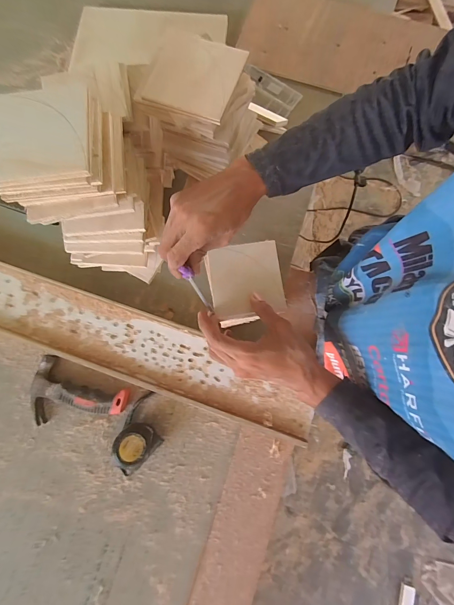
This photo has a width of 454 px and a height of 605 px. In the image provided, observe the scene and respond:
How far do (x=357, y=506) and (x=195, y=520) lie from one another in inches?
39.67

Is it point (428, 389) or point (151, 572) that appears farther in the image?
point (151, 572)

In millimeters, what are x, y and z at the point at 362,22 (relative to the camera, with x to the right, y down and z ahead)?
(284, -587, 582)

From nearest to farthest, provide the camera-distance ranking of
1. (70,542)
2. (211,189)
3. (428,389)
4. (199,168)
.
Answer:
(428,389) → (211,189) → (199,168) → (70,542)

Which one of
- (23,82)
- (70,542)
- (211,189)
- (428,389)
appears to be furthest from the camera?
(23,82)

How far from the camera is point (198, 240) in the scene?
32.1cm

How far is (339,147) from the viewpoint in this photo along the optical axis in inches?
13.07

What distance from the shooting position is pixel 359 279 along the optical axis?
397 millimetres

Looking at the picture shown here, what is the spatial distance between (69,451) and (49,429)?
48 mm

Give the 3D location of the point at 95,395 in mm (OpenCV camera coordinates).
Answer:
(-211, 144, 525)

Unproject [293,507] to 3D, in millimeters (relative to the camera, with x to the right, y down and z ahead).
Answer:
(246, 743, 1240)

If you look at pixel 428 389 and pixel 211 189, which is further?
pixel 211 189

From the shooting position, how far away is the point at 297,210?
569 millimetres

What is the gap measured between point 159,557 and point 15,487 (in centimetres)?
24.7

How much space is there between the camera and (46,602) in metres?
0.507

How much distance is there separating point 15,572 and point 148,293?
0.451 m

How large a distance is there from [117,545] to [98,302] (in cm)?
36.7

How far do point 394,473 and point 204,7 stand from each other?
2.979 feet

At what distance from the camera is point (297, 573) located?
4.023 ft

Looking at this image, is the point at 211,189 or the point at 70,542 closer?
the point at 211,189

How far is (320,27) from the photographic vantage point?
0.585m

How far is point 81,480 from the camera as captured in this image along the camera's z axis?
0.527m

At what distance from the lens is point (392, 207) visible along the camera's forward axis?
52.59 inches
